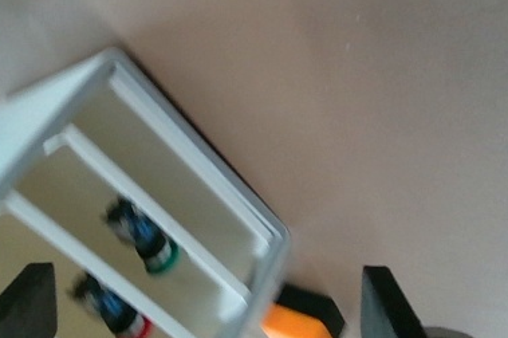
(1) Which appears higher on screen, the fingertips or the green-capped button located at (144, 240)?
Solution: The green-capped button located at (144, 240).
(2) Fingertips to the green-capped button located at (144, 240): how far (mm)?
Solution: 330 millimetres.
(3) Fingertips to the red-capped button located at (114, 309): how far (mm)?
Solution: 329 millimetres.
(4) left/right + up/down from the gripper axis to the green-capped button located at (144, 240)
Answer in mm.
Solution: 80 millimetres left; 97 millimetres down.
